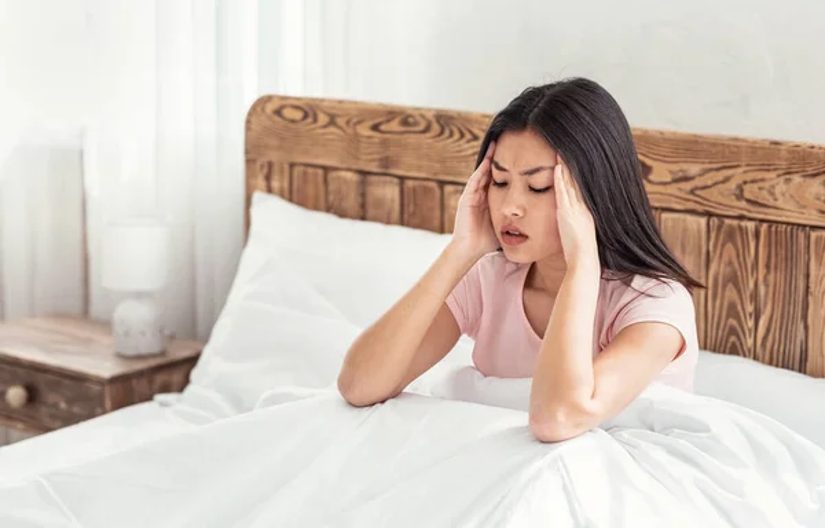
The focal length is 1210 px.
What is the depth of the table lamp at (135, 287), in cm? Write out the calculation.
Endpoints: (134, 218), (134, 357)
Actual size ≈ 31.6 cm
Apparent size = 357 - 218 = 139 px
Distance = focal length * actual size / apparent size = 1210 * 31.6 / 139 = 275.1 cm
